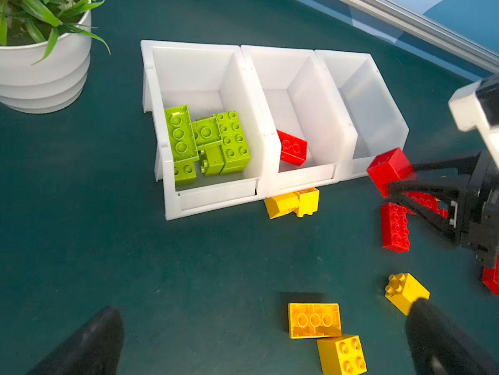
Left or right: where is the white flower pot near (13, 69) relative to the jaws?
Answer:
left
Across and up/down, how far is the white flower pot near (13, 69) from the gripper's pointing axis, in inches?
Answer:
7.9in to the left, 1.6in up
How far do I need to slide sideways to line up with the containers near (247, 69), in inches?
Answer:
0.5in to the left
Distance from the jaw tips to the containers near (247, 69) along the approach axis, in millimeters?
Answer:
293mm
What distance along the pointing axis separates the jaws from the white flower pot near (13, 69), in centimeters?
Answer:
17.9cm
